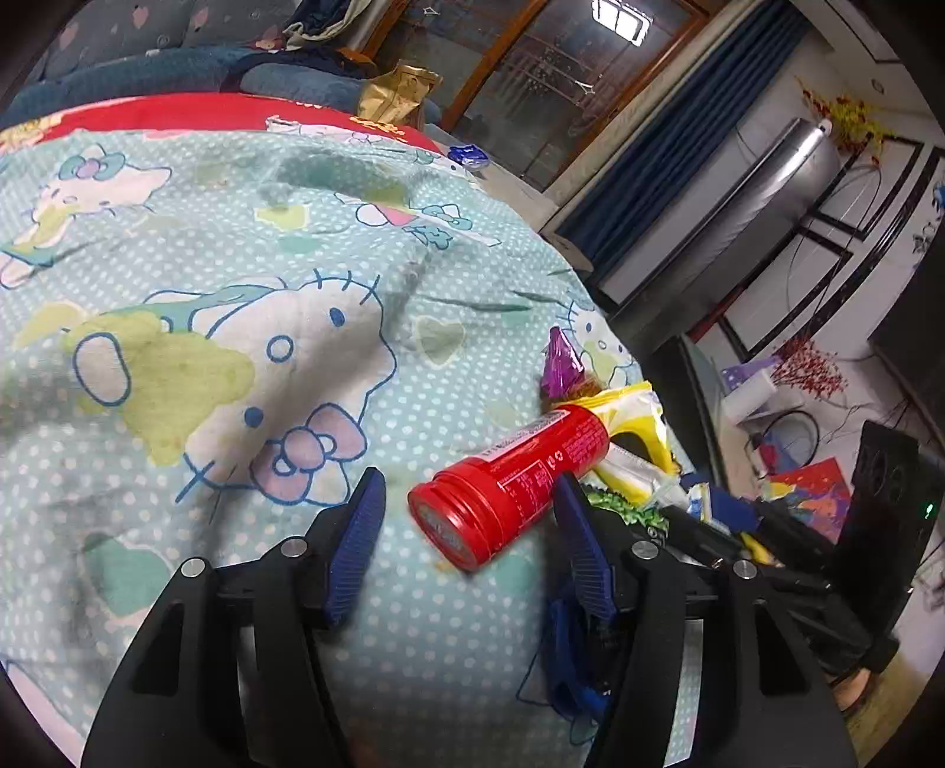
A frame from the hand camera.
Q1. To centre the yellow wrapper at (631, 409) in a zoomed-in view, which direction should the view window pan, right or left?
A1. right

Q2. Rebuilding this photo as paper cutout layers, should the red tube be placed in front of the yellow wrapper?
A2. yes

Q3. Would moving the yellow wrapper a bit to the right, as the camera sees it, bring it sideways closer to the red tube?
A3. no

